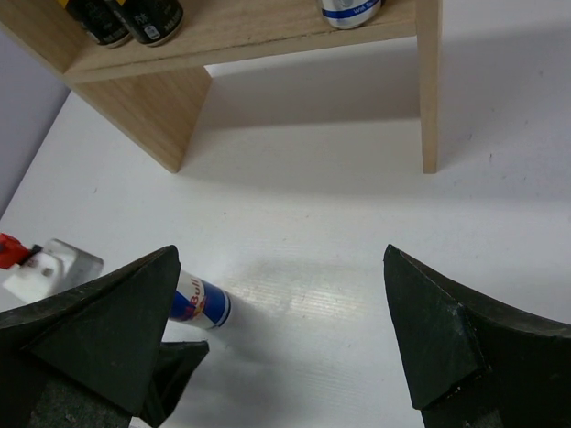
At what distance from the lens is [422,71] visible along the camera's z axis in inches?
11.45

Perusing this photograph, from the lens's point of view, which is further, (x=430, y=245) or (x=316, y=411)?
(x=430, y=245)

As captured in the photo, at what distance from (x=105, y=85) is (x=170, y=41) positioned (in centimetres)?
14.5

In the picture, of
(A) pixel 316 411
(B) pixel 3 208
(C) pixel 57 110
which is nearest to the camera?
(A) pixel 316 411

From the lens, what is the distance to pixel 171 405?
30.8 cm

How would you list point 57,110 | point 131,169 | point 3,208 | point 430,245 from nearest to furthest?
1. point 430,245
2. point 131,169
3. point 3,208
4. point 57,110

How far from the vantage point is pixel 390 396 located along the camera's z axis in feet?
1.131

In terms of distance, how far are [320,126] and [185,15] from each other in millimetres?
227

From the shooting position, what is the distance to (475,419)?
0.248 feet

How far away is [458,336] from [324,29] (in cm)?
26.1

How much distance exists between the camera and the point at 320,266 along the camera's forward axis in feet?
1.398

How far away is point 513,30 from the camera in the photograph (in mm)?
466

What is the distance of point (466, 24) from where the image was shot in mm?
498

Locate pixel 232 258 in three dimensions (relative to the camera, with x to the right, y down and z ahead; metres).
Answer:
(-0.070, 0.059, 0.474)

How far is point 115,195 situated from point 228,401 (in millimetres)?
387

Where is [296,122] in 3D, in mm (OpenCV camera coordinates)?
(16, -136, 532)

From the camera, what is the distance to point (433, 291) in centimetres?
9.5

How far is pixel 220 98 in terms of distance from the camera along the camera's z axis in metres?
0.614

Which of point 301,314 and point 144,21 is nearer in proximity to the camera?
point 144,21

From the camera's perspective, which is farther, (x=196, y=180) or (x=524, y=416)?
(x=196, y=180)

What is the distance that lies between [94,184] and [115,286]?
2.014 ft

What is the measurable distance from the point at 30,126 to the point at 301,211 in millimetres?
639

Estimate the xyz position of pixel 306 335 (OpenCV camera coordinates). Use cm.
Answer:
(2.3, 13.5, 39.7)
